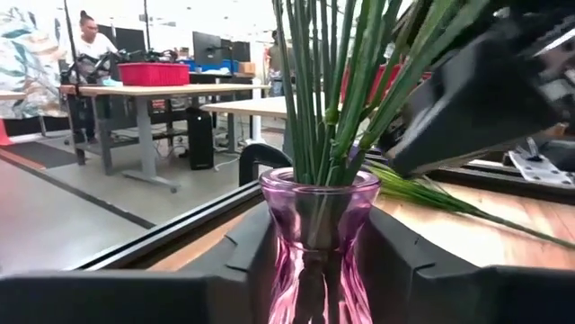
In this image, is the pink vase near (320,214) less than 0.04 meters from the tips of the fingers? Yes.
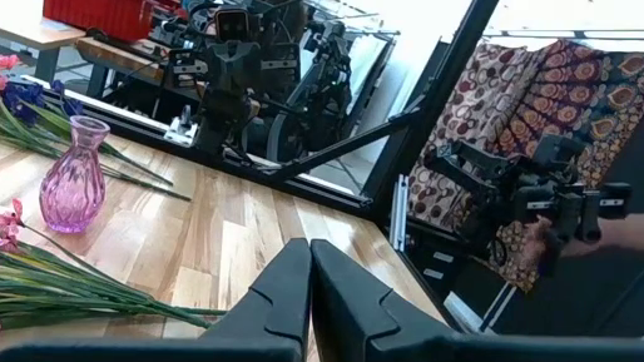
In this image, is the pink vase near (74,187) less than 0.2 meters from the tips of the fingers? No.
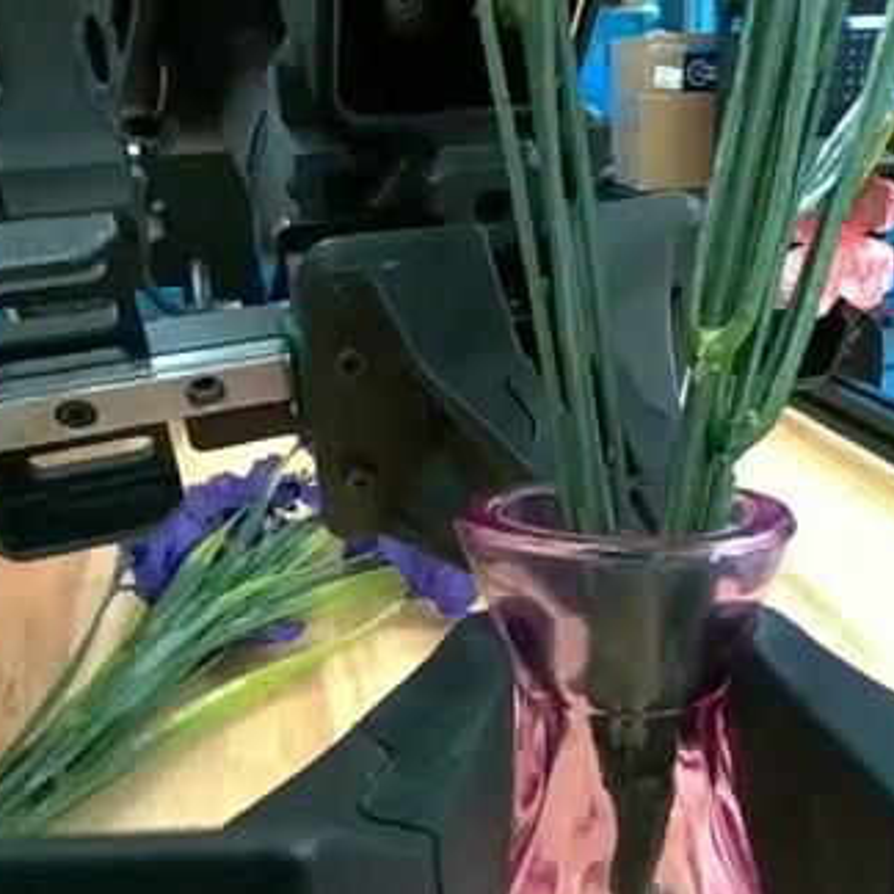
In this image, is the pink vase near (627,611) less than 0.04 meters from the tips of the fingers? Yes.
